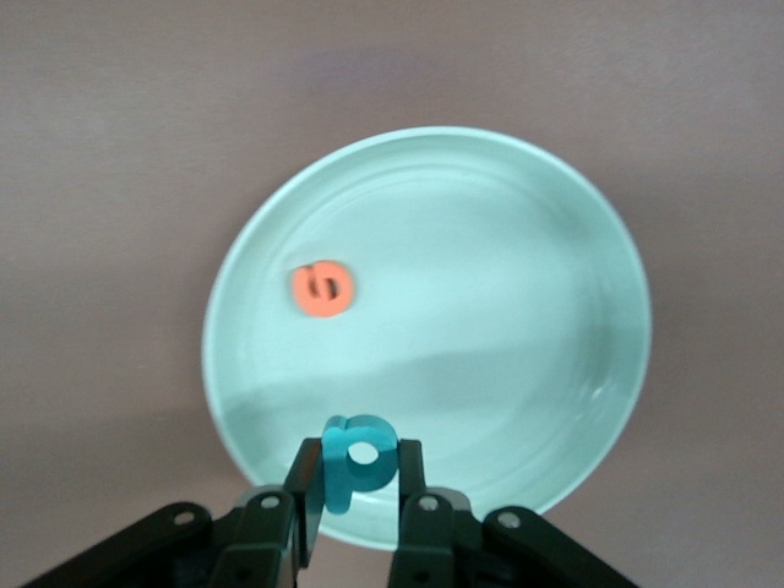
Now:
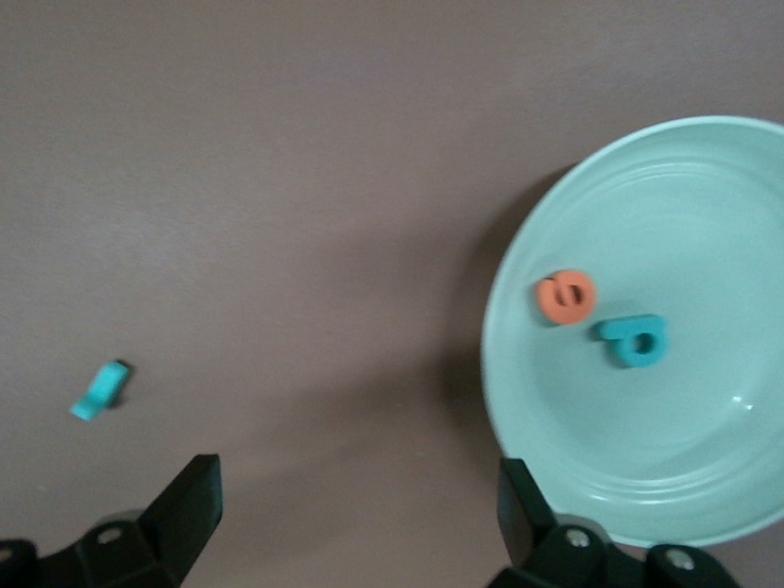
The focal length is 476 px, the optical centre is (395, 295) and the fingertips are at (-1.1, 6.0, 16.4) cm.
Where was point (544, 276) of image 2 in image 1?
[304, 263]
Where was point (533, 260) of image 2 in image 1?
[293, 245]
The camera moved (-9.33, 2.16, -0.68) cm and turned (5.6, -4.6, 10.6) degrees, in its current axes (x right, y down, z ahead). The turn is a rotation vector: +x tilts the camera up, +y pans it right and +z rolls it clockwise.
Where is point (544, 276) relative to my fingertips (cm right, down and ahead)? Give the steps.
Same point in image 1: (304, 263)
Lens distortion: small
Without the rotation = (304, 263) rotated by (-5.6, 4.6, -10.6) degrees = (343, 323)
Shift in x = 343 - 544 = -201 px
Pixels from centre = 343 - 395 = -52 px
Depth = (focal length × move right - pixels from centre × move ahead) / shift = (476 × (-9.33) - (-52) × (-0.68)) / (-201) = (-4441.08 - 35.36) / (-201) = -4476.44 / (-201) = 22.3 cm
Right of the camera = (x - centre x) × depth / focal length = (544 - 395) × 22.3 / 476 = 7.0 cm
Down from the camera = (y - centre y) × depth / focal length = (276 - 295) × 22.3 / 476 = -0.9 cm
Offset = (right, down, depth) - fingertips = (7.0, -0.9, 22.3) - (-1.1, 6.0, 16.4) = (8.1, -6.9, 5.9) cm
Would the fingertips close on that exact spot? no
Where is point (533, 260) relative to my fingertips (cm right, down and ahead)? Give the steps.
Same point in image 1: (293, 245)
Lens distortion: small
Without the rotation = (293, 245) rotated by (-5.6, 4.6, -10.6) degrees = (329, 308)
Shift in x = 329 - 533 = -204 px
Pixels from centre = 329 - 395 = -66 px
Depth = (focal length × move right - pixels from centre × move ahead) / shift = (476 × (-9.33) - (-66) × (-0.68)) / (-204) = (-4441.08 - 44.88) / (-204) = -4485.96 / (-204) = 22.0 cm
Right of the camera = (x - centre x) × depth / focal length = (533 - 395) × 22.0 / 476 = 6.4 cm
Down from the camera = (y - centre y) × depth / focal length = (260 - 295) × 22.0 / 476 = -1.6 cm
Offset = (right, down, depth) - fingertips = (6.4, -1.6, 22.0) - (-1.1, 6.0, 16.4) = (7.5, -7.6, 5.6) cm
Would the fingertips close on that exact spot? no
